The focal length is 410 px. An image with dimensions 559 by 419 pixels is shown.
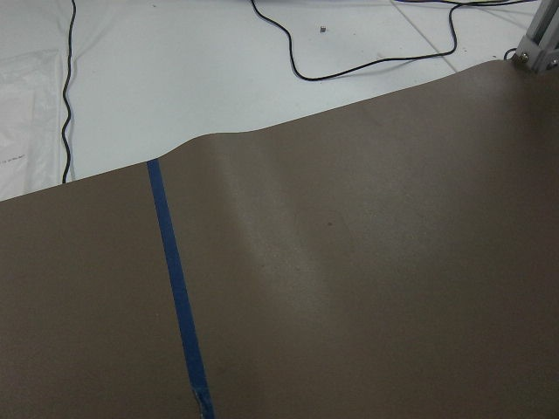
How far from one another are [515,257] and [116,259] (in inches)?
11.48

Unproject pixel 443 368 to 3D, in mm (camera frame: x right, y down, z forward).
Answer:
(101, 97, 251)

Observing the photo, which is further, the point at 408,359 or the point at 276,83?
the point at 276,83

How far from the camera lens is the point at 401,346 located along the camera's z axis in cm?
26.0

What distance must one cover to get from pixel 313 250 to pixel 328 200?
0.154 ft

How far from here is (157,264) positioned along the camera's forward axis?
0.30 m

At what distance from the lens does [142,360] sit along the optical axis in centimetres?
26.3

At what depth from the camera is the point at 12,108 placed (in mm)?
562

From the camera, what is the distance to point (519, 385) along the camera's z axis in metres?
0.24

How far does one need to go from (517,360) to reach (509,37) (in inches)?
20.66

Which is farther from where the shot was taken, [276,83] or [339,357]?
[276,83]

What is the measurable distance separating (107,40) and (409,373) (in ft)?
2.11

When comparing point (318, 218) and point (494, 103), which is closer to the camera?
point (318, 218)

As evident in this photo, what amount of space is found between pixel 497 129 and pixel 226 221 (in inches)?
9.82

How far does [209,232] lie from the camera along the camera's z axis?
1.030 feet

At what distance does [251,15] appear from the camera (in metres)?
0.66

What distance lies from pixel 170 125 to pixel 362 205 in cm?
31.6

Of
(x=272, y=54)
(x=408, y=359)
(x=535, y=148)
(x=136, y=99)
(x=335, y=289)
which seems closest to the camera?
(x=408, y=359)

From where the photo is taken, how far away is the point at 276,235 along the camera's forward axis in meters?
0.31

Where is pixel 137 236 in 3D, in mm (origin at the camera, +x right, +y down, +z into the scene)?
(-110, 19, 315)

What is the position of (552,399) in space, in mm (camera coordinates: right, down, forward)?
(161, 111, 238)

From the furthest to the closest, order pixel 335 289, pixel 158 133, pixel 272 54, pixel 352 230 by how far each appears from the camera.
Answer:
pixel 272 54, pixel 158 133, pixel 352 230, pixel 335 289

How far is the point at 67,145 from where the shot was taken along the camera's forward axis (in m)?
0.52
